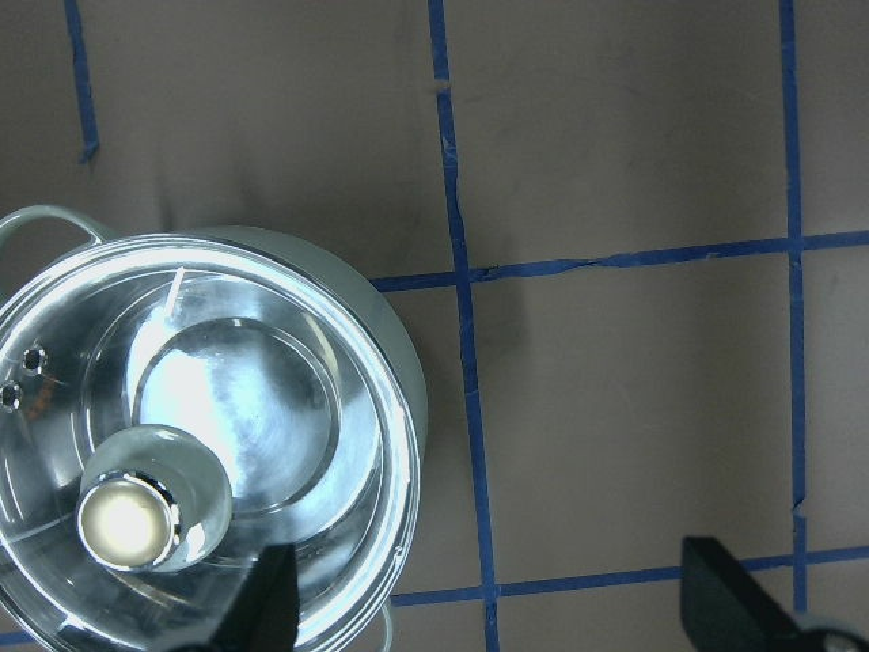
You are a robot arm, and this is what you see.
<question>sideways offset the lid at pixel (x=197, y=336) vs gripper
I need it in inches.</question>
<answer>left: 6.6 inches</answer>
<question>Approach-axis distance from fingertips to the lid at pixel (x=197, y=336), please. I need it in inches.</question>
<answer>approximately 9.8 inches</answer>
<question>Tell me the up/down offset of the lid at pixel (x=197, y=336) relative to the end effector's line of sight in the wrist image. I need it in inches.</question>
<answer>up: 1.1 inches</answer>
